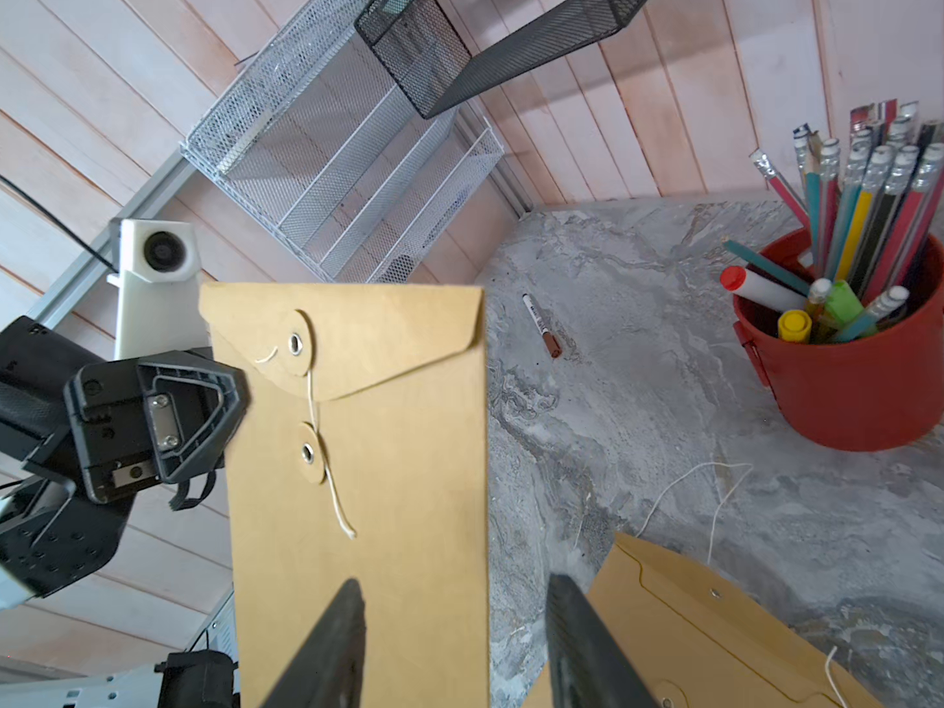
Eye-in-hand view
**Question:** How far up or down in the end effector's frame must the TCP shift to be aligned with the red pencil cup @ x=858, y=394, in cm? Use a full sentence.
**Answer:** For the arm to point straight at the red pencil cup @ x=858, y=394, its up/down shift in the gripper's own frame is 5 cm down.

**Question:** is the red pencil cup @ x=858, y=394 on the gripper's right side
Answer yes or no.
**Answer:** yes

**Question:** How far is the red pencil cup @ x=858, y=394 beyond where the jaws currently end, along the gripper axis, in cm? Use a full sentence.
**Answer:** The approach depth from the fingertips to the red pencil cup @ x=858, y=394 is about 16 cm.

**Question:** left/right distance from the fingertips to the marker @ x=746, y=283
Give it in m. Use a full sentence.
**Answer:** The lateral shift required before the jaws line up with the marker @ x=746, y=283 is 0.18 m to the right.

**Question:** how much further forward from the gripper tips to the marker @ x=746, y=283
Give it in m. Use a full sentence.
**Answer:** Along the gripper's pointing direction, the marker @ x=746, y=283 lies ahead of the fingertips by 0.21 m.

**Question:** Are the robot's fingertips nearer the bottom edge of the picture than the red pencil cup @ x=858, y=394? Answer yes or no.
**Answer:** Yes.

